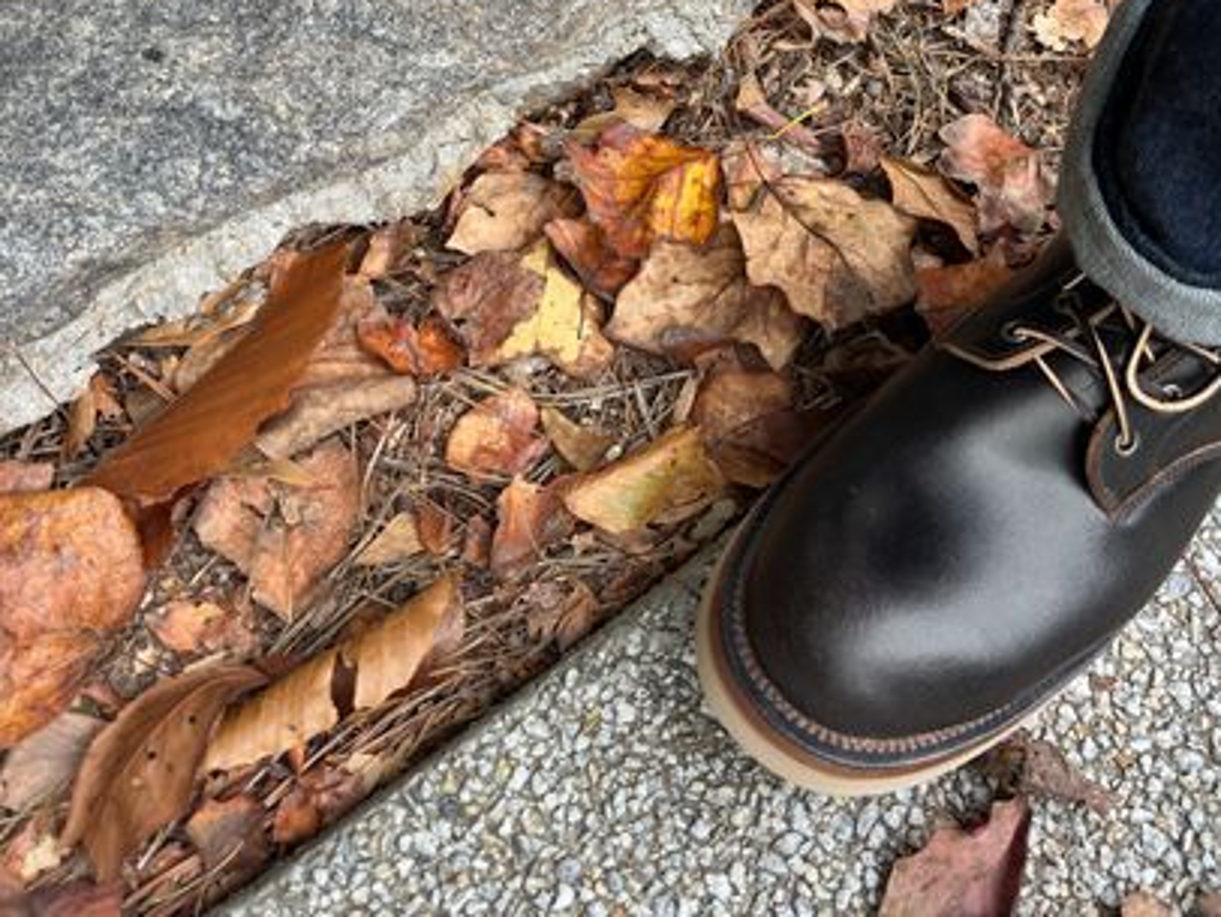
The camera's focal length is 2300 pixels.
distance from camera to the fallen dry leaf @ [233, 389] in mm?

about 871 millimeters

